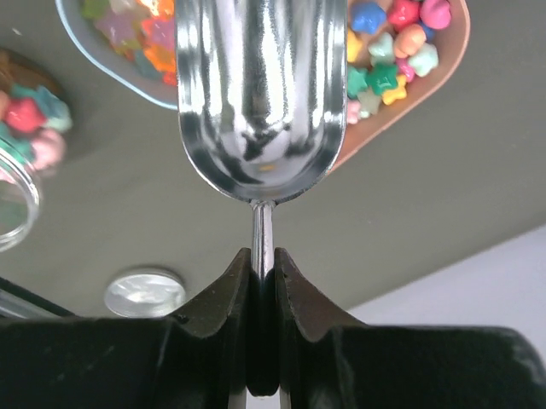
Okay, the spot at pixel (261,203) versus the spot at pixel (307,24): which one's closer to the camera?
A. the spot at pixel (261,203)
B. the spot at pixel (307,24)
B

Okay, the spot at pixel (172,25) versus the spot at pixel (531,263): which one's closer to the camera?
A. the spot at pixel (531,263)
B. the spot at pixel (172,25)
B

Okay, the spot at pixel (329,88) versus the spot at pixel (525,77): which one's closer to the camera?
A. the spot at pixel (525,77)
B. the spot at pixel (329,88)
B

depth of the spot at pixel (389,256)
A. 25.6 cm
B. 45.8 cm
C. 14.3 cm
B

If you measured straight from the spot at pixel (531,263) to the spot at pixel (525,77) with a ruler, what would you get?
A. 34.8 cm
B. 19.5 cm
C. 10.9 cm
A

